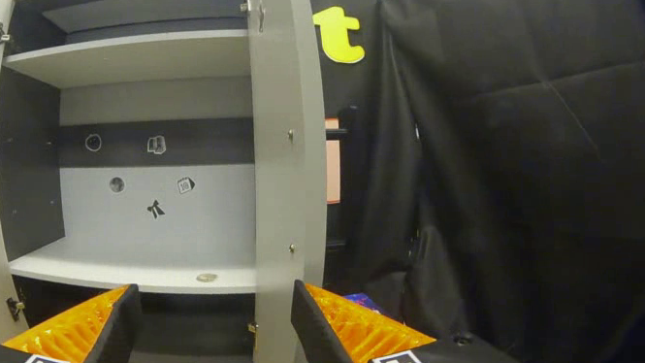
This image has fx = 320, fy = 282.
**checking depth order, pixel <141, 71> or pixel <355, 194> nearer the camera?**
pixel <141, 71>

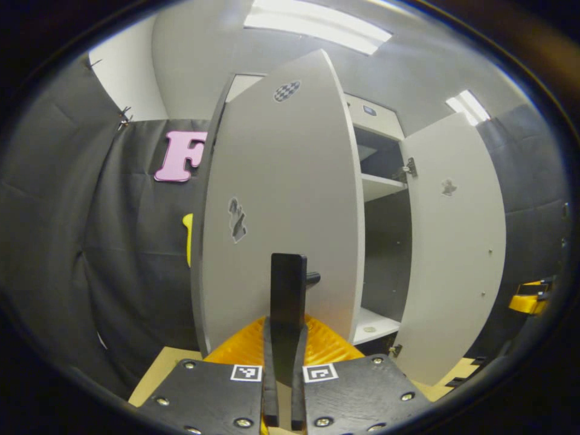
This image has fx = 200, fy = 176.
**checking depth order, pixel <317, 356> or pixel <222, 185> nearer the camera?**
pixel <317, 356>

